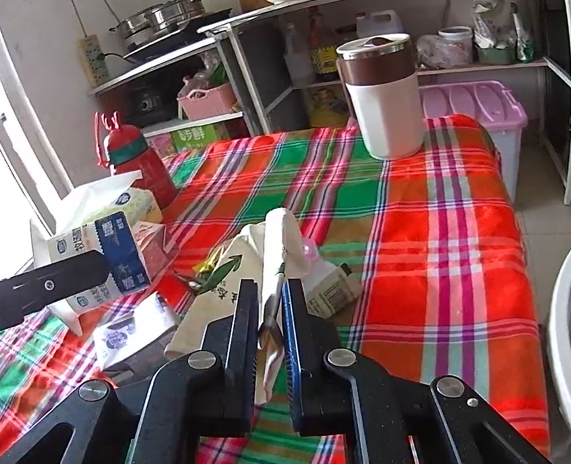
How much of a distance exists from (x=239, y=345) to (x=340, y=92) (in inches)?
52.60

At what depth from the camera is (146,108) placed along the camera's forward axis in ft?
4.338

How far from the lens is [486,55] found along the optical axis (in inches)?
35.94

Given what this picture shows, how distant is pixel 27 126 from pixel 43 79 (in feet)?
0.645

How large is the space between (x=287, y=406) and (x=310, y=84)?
1237mm

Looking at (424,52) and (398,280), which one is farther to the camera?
(424,52)

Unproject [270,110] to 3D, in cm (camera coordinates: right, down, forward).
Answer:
(-4.9, -41.2, 114.7)

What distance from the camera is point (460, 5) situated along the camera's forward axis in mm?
965

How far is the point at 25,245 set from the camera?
119.8cm

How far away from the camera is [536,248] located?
2.637ft

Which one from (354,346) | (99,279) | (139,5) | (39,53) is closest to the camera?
(99,279)

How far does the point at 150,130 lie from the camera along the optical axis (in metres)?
1.323

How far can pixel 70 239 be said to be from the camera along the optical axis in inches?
6.71

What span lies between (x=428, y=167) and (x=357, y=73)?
127mm

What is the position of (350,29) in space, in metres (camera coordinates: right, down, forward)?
(0.243, -0.713, 1.089)

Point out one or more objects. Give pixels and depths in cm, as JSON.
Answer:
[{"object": "paper bag", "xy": [277, 254], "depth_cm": 13.8}]

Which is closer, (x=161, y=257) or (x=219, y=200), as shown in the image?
(x=161, y=257)

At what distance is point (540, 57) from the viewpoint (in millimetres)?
846
